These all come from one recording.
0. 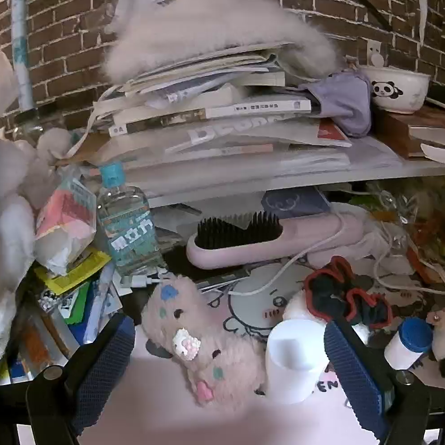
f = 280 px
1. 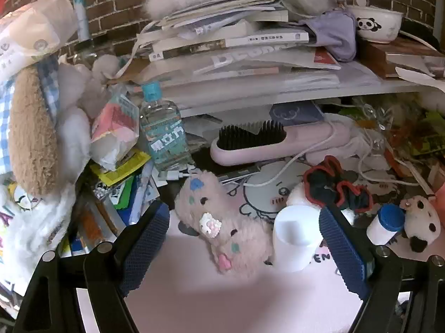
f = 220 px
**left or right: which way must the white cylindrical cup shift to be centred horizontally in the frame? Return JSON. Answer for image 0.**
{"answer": "left"}

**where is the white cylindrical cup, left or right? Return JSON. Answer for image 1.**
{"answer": "right"}

